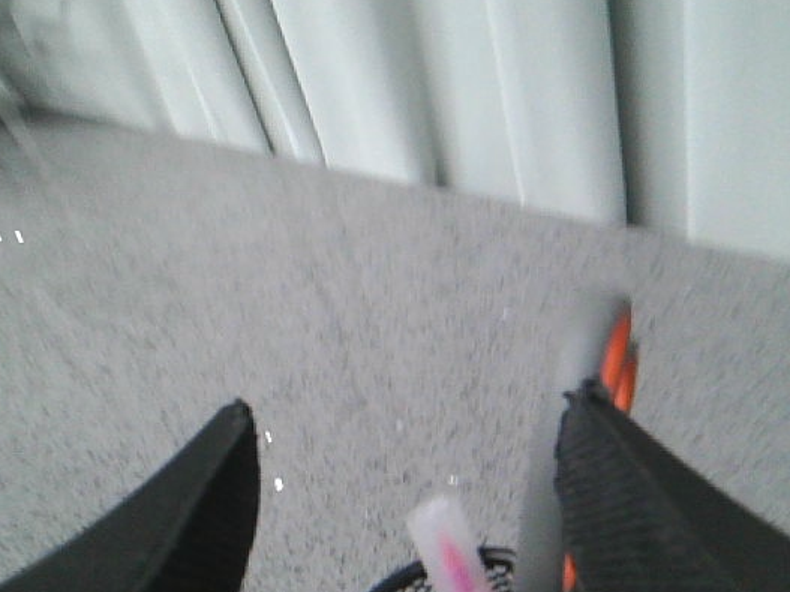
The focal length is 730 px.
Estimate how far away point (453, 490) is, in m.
0.347
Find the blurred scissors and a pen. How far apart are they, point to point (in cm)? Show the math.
Blurred scissors: pixel (618, 357), depth ≈ 16.4 cm
Pen: pixel (447, 543), depth ≈ 20.4 cm
Gap in the image plane ≈ 6.8 cm
Depth gap = 20.4 − 16.4 = 4.0 cm
Straight-line distance = √(gap in the image plane² + depth gap²) = √(6.8² + 4.0²) = 7.9 cm
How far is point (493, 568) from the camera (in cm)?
20.9
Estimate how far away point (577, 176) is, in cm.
48.6
